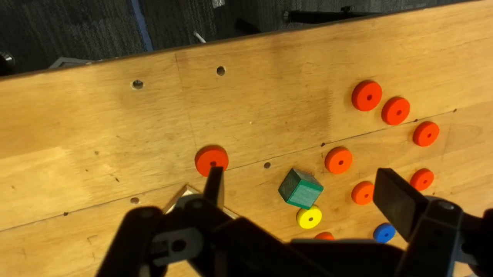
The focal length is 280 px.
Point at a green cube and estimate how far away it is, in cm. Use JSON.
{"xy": [300, 189], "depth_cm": 34.7}
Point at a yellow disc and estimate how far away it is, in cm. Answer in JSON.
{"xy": [309, 216], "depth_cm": 39.9}
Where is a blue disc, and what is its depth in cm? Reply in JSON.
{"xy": [384, 233], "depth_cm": 47.3}
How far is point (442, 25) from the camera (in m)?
0.339
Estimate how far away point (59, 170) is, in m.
0.279
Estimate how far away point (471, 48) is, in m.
0.368
